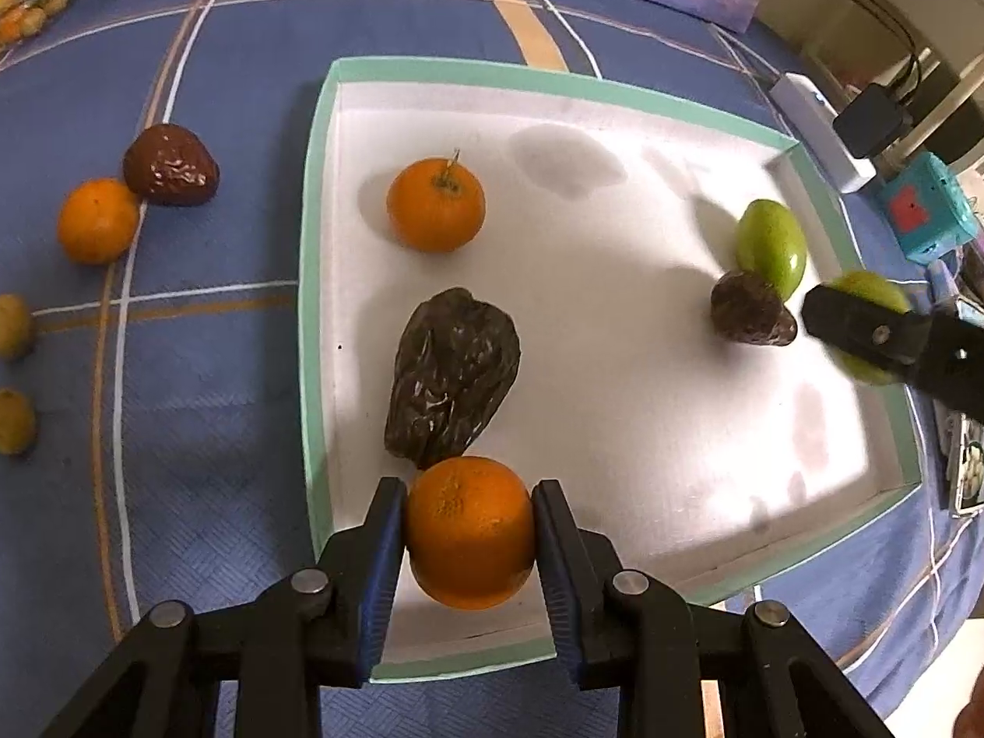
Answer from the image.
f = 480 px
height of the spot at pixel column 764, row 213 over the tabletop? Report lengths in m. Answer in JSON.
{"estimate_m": 0.03}
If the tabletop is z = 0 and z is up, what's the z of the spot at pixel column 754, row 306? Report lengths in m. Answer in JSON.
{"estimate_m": 0.03}
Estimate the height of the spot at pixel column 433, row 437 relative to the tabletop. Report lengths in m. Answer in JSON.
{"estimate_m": 0.02}
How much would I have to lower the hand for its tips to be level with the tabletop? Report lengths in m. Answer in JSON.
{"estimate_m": 0.02}
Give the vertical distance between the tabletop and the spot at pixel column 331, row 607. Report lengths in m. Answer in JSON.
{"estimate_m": 0.07}
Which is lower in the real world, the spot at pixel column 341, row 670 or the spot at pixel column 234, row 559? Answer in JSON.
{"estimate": "spot at pixel column 234, row 559"}
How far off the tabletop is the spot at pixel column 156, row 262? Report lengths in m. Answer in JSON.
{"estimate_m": 0.00}
